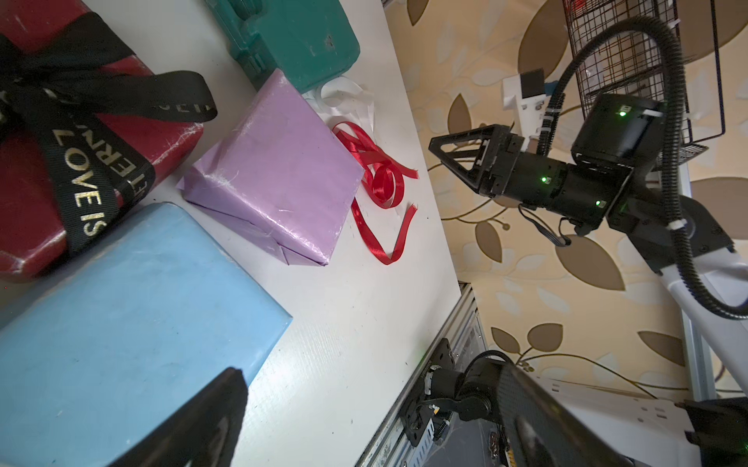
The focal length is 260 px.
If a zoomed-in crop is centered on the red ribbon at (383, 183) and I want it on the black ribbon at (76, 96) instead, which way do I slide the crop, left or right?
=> left
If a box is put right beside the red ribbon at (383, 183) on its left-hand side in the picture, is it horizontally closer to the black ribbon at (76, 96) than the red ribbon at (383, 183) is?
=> yes
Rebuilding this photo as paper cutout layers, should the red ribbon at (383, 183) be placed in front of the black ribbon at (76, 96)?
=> no
